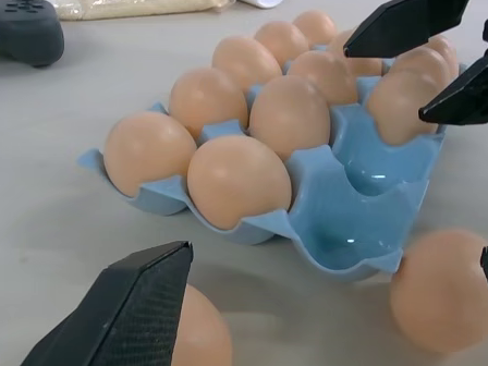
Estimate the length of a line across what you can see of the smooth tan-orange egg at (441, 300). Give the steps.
Real size ≈ 4.2 cm
Endpoints: (432, 232), (449, 352)
Size in the image = √((449 - 432)² + (352 - 232)²) = 121 px
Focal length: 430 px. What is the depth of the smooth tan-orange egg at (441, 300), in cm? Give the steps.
Distance = focal length × real size / size in the image = 430 × 4.2 / 121 = 14.9 cm
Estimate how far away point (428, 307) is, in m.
0.138
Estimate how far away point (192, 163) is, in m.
0.172
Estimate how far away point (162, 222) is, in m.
0.200
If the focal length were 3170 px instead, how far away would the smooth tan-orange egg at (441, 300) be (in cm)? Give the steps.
Distance = focal length × real size / size in the image = 3170 × 4.2 / 121 = 110.0 cm
